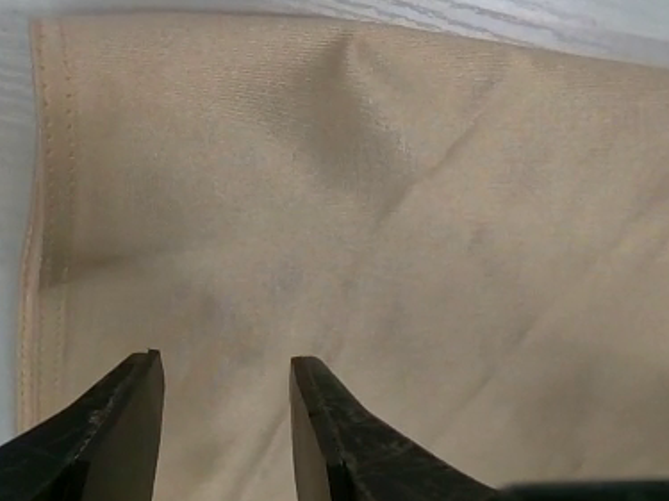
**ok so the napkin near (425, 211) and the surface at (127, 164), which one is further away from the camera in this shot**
the napkin near (425, 211)

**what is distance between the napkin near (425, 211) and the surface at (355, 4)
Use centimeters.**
5.9 cm

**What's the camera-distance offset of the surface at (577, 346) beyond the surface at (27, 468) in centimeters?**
15.2 cm

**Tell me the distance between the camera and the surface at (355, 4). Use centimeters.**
17.7 cm

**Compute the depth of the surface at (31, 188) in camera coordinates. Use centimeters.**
16.9 cm

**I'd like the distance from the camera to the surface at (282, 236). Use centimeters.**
19.2 cm

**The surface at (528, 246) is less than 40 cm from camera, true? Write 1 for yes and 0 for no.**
1

